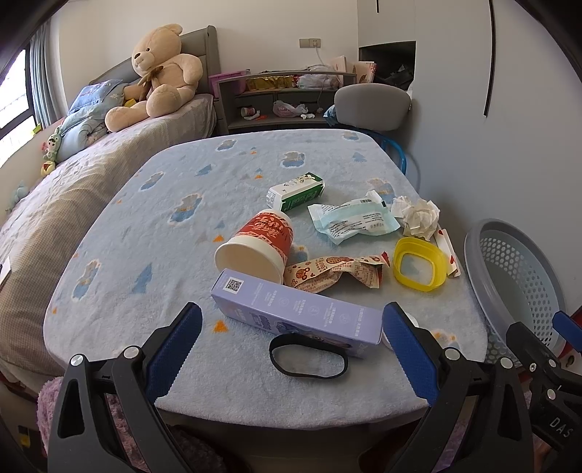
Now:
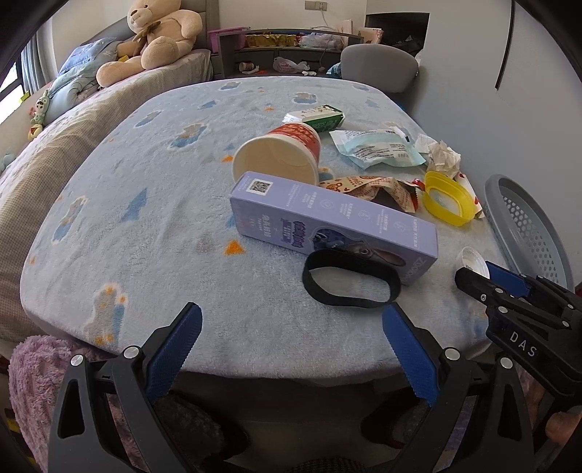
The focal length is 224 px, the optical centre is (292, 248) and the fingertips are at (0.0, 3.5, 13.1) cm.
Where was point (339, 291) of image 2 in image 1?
[298, 365]
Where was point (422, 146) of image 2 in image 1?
[397, 211]
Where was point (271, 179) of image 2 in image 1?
[243, 277]
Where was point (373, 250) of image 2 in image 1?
[323, 337]
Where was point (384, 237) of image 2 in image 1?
[328, 329]
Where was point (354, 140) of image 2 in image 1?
[328, 215]
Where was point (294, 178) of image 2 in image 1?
[261, 276]
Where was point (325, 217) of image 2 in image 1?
[280, 314]
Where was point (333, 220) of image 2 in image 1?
[287, 317]
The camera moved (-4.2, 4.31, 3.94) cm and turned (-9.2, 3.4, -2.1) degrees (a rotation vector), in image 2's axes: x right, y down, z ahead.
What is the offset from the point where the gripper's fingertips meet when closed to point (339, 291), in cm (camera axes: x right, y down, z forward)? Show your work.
Match in image 1: (298, 365)
Lens distortion: large, but it has little effect on this depth
Without the rotation = (298, 365) rotated by (9.2, -3.4, 2.1) degrees = (281, 322)
Shift in x = 281 − 339 = -58 px
Pixels from centre = 281 − 292 = -11 px
Depth = (focal length × move right − pixels from centre × move ahead) / shift = (224 × (-4.2) − (-11) × 3.94) / (-58) = (-940.8 − (-43.34)) / (-58) = -897.46 / (-58) = 15.5 cm
Right of the camera = (x − centre x) × depth / focal length = (339 − 292) × 15.5 / 224 = 3.3 cm
Down from the camera = (y − centre y) × depth / focal length = (291 − 248) × 15.5 / 224 = 3.0 cm
Offset = (right, down, depth) − fingertips = (3.3, 3.0, 15.5) − (0.0, 3.5, 13.1) = (3.3, -0.5, 2.4) cm
Between the fingers? no
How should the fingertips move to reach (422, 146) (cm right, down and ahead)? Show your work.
Match in image 1: (397, 211)
Lens distortion: too large to triangulate
Estimated depth ≈ 23.3 cm
Right of the camera ≈ 16.9 cm
Down from the camera ≈ -13.3 cm
Offset = (right, down, depth) − fingertips = (16.9, -13.3, 23.3) − (0.0, 3.5, 13.1) = (16.9, -16.8, 10.2) cm
Between the fingers? no
